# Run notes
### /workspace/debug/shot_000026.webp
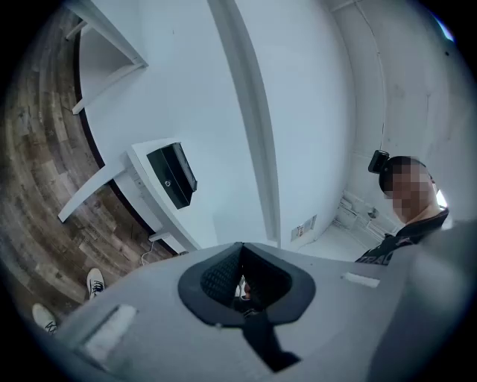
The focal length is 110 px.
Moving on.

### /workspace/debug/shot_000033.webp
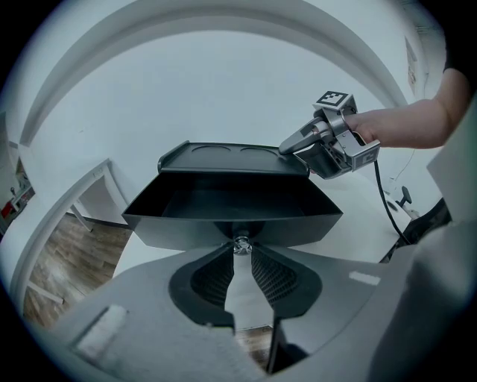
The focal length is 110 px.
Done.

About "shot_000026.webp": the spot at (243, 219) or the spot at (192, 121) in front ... The spot at (192, 121).
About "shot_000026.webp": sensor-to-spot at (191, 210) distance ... 56 centimetres.
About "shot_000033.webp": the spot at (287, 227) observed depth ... 11 centimetres.
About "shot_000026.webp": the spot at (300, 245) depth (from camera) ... 203 centimetres.
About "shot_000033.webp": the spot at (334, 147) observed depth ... 15 centimetres.
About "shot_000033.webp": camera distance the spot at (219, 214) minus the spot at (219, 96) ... -24 centimetres.
